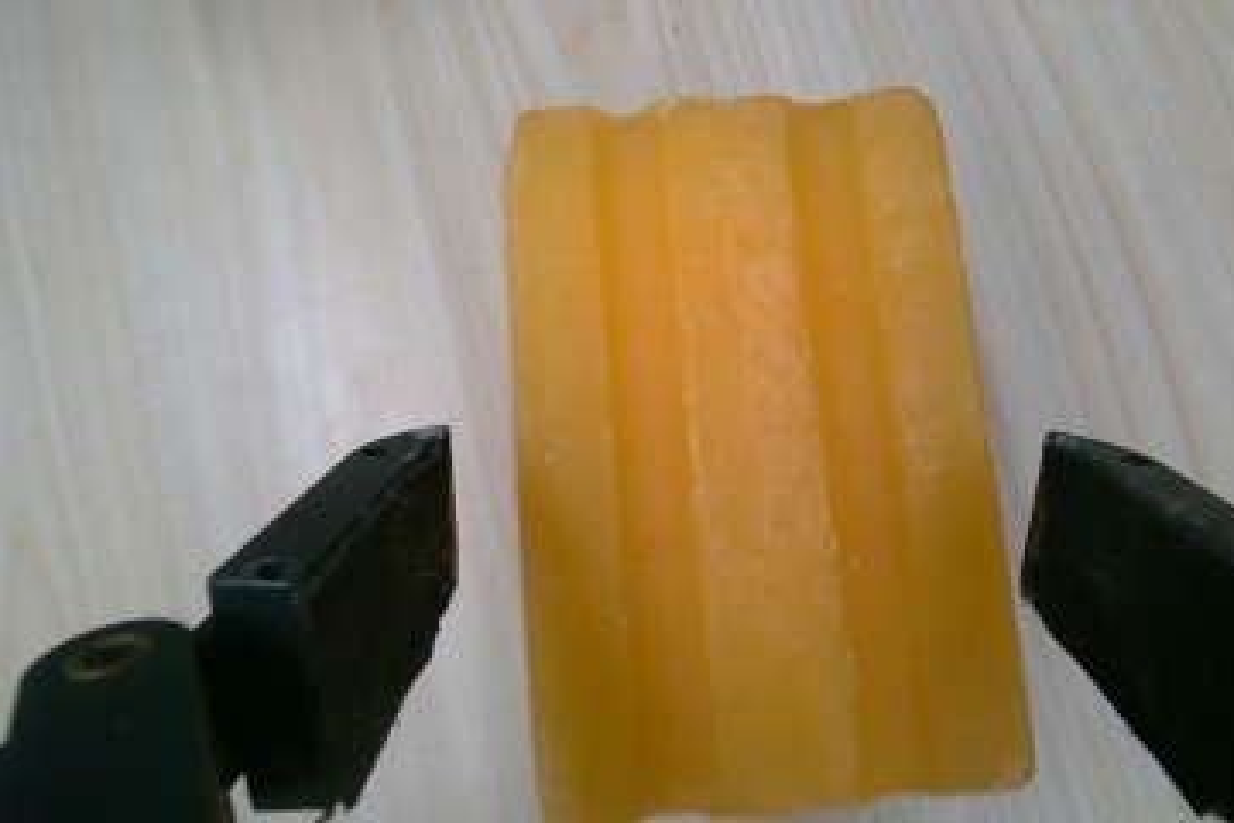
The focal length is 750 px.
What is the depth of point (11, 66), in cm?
21.0
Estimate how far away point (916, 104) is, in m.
0.119
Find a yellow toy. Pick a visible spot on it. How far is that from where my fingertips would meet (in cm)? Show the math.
Where the fingertips would meet: at (726, 454), depth ≈ 11.2 cm
Yellow toy: at (766, 447), depth ≈ 11.0 cm
Ahead = object depth - fingertip depth = 11.0 - 11.2 = -0.2 cm
Right of the fingertips ≈ 0.6 cm
Down from the fingertips ≈ -0.1 cm
Distance = √(ahead² + right² + down²) = √((-0.2)² + 0.6² + (-0.1)²) = 0.6 cm
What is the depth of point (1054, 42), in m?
0.212
